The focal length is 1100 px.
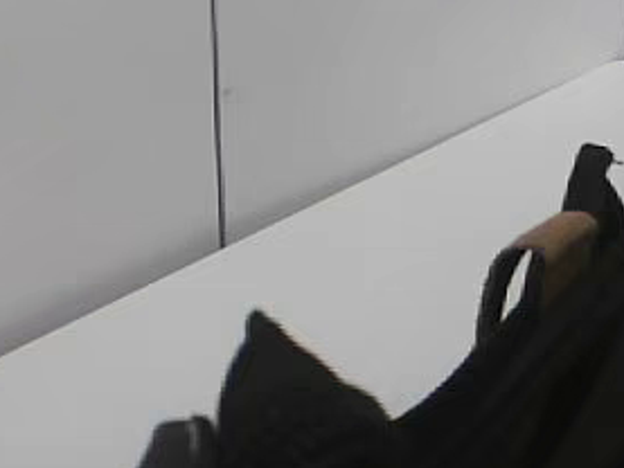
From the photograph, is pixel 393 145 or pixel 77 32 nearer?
pixel 77 32

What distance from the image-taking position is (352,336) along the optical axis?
57.6cm

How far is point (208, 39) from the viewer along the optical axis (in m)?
0.565

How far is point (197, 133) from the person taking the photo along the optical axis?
59.1 centimetres

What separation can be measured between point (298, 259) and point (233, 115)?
0.304ft

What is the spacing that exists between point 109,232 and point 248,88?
111 millimetres

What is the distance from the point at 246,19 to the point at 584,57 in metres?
0.353

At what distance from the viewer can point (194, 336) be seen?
0.574m

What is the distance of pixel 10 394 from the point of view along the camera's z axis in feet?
1.726

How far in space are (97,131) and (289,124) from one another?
138 millimetres

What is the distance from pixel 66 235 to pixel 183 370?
0.092 metres

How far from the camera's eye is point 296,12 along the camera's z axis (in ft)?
1.988

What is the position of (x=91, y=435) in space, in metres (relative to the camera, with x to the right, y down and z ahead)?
(-0.102, 0.093, 0.506)

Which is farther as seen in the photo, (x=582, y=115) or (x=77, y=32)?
(x=582, y=115)

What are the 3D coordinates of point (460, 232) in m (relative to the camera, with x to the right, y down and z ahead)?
(0.088, -0.001, 0.665)

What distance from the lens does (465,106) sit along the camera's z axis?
2.501 ft

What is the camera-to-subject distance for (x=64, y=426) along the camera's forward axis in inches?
20.09

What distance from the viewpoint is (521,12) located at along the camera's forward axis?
29.91 inches

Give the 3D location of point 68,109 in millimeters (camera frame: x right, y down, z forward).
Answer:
(-117, -60, 525)

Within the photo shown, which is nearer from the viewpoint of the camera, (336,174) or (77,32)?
(77,32)

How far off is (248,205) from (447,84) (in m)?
0.173
